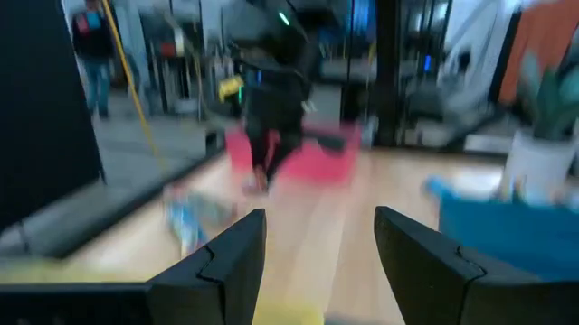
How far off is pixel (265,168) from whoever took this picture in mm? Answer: That's 375 millimetres.
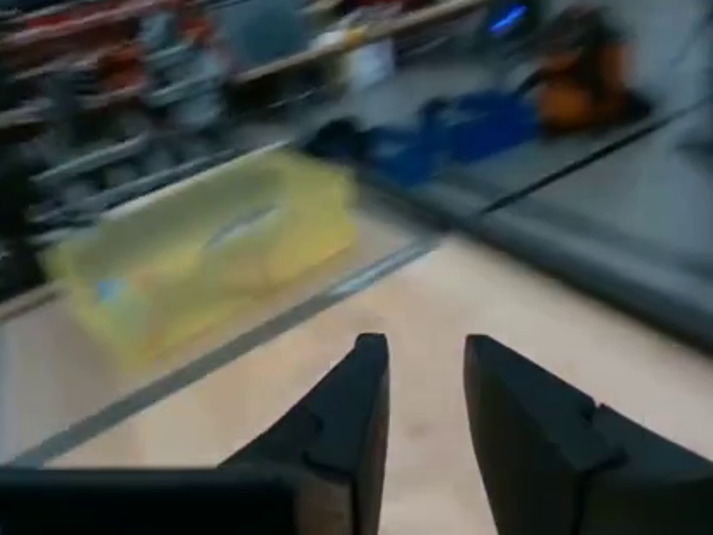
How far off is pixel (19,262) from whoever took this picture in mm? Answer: That's 641 millimetres.
